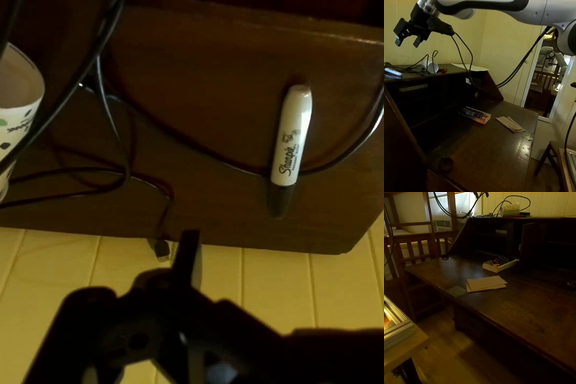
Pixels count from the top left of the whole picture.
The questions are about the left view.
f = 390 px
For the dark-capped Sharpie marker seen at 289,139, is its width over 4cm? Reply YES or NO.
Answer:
NO
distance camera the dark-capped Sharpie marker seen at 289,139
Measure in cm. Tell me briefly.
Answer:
It's roughly 28.4cm from the lens.
